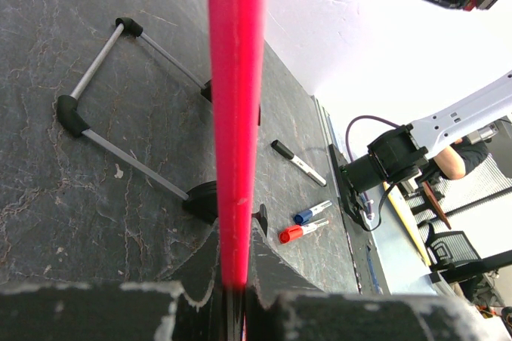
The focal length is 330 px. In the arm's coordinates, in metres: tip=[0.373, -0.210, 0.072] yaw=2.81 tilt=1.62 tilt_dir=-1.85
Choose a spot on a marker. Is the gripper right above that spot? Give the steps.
Marker: at (279, 147)
Spot straight below the gripper: (146, 275)
Error right in the picture ≈ 0.160 m
Error up in the picture ≈ 0.249 m
Picture right, in the arm's axes = (cos(yaw), sin(yaw)) = (cos(2.81), sin(2.81)) = (-0.946, 0.326)
Picture up, in the arm's axes = (-sin(yaw), cos(yaw)) = (-0.326, -0.946)
Move = error right × picture right + error up × picture up = 0.160 × (-0.946, 0.326) + 0.249 × (-0.326, -0.946) = (-0.233, -0.183) m
New position = tip + move = (0.373, -0.210) + (-0.233, -0.183) = (0.140, -0.393) m
Length of the move = √((-0.233)² + (-0.183)²) = 0.296 m
Lined up (within 0.02 m)? 0.296 ≥ 0.02, so no
